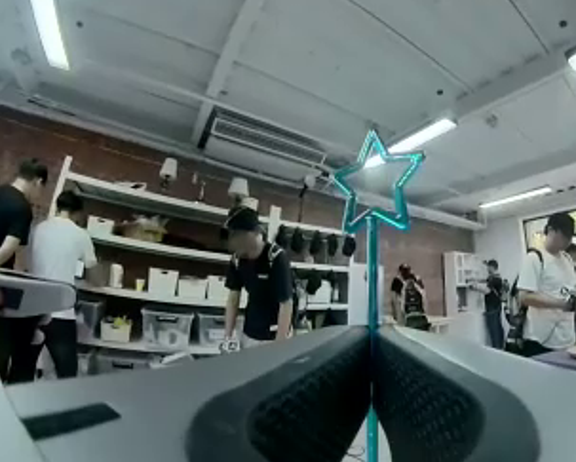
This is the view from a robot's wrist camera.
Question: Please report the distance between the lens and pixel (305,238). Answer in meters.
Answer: 3.223 m

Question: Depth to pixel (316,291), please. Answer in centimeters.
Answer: 316.8 cm

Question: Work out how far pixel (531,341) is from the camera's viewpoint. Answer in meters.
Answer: 1.458 m

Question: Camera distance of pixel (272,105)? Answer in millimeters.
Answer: 2818 mm

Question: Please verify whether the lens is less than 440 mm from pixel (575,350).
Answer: no

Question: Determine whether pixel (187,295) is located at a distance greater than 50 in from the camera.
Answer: yes

